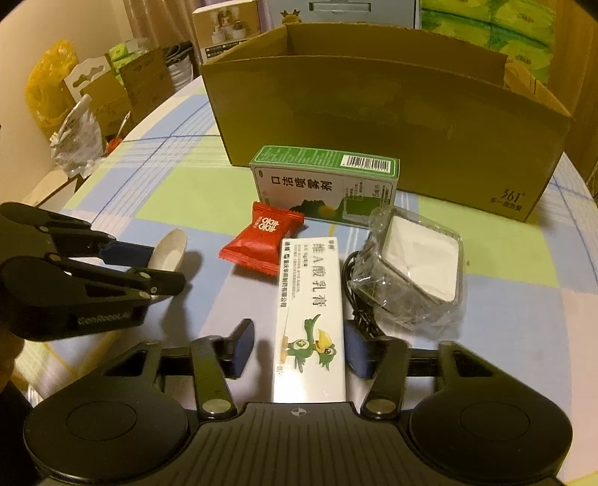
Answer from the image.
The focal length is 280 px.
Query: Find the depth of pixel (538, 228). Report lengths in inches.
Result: 8.3 inches
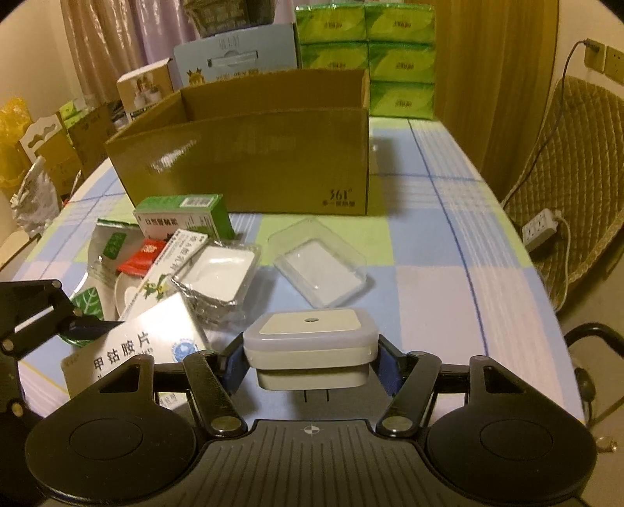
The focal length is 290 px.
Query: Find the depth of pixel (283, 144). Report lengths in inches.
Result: 10.6 inches
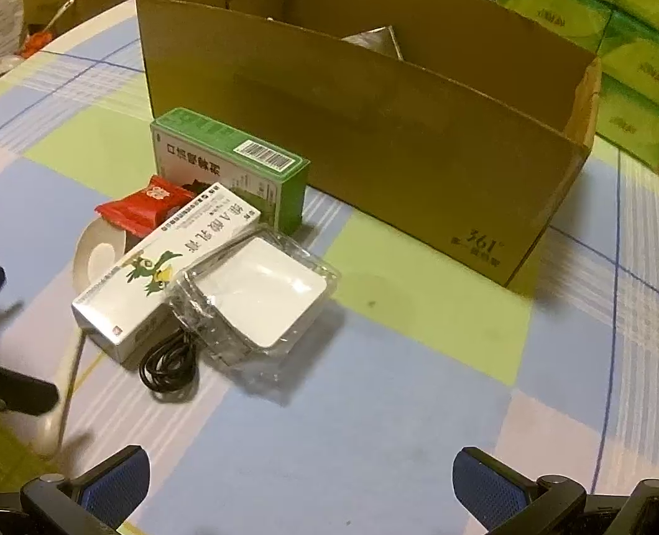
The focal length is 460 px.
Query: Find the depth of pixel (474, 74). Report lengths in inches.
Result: 16.8 inches
